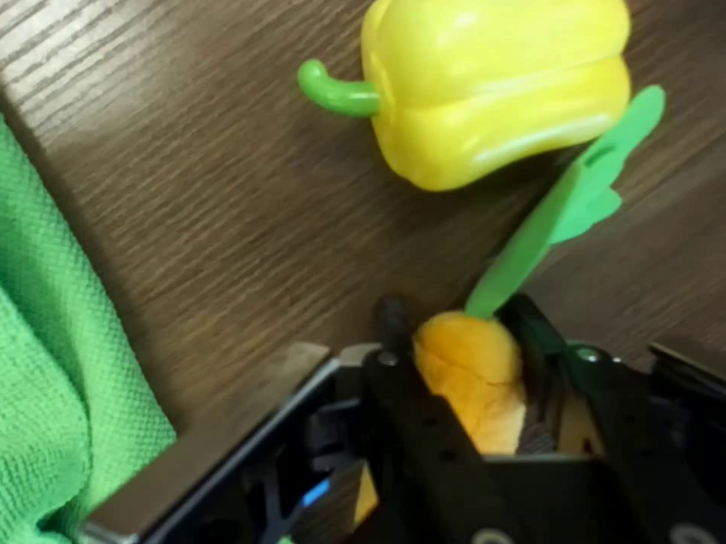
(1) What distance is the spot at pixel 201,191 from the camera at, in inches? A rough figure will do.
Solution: 7 inches
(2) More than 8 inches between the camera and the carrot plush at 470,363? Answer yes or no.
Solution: No
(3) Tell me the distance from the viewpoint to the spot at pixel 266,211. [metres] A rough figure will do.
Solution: 0.17 metres
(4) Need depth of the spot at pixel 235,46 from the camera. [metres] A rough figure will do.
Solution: 0.16 metres
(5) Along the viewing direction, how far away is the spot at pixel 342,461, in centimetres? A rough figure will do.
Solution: 12 centimetres
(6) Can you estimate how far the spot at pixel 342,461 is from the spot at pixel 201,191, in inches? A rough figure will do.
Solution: 4 inches
